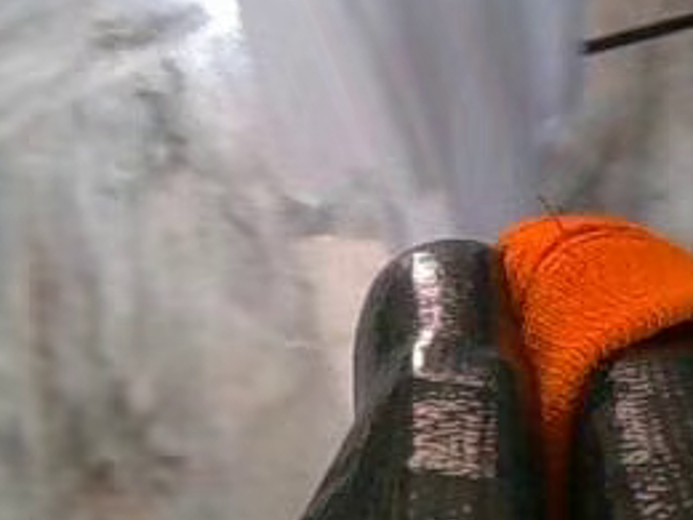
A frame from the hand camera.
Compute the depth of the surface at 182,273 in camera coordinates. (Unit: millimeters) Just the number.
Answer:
1180
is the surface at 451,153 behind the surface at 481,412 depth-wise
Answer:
Yes.
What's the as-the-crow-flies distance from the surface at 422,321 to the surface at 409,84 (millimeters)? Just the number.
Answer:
562
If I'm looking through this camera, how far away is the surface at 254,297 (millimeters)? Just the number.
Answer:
1125
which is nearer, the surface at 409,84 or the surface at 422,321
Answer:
surface at 422,321
